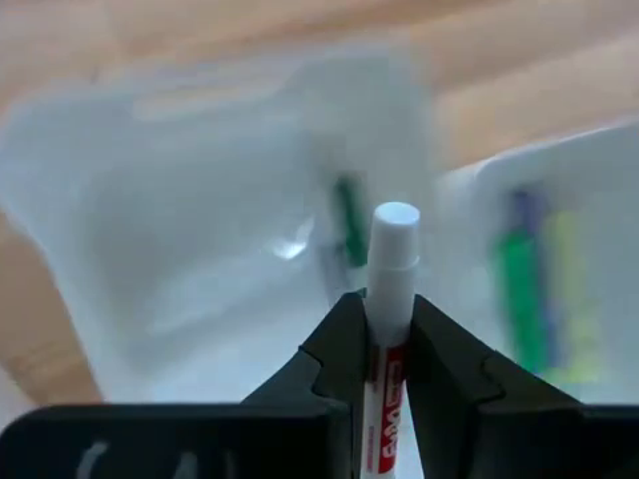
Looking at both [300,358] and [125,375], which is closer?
[300,358]

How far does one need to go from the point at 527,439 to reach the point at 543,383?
0.019 m

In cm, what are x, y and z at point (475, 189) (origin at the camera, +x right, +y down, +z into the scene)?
(9.6, -3.1, 25.9)

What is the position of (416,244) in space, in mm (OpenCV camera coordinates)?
(19, 1, 82)

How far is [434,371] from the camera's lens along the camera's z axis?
7.6 cm

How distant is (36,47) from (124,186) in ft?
0.213

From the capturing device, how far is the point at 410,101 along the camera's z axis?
0.244 meters

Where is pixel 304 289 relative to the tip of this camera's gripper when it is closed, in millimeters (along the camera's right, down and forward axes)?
(-25, 6, 117)

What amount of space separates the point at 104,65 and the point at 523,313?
261mm

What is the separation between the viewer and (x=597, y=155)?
29.7cm

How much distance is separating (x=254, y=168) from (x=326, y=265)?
0.062 m

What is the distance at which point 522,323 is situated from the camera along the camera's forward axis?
262 mm

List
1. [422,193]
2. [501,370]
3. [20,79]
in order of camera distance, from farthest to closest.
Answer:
[422,193], [20,79], [501,370]

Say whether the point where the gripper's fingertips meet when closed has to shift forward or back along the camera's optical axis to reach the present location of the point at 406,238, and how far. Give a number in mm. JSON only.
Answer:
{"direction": "back", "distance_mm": 28}

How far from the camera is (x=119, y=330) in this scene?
19.6cm

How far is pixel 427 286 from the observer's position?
0.250m

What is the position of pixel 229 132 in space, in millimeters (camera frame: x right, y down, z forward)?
(-42, -51, 209)

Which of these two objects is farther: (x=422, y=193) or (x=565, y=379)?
(x=565, y=379)

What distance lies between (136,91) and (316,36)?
0.093 meters

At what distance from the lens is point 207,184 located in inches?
8.09

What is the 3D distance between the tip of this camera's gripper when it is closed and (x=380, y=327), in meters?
0.021

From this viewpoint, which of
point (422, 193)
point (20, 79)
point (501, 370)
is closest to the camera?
point (501, 370)

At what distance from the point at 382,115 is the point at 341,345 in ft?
0.615

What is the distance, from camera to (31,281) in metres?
0.188

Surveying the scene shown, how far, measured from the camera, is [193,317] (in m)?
0.207

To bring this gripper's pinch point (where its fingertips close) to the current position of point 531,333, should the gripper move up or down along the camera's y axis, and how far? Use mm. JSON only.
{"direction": "down", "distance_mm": 39}
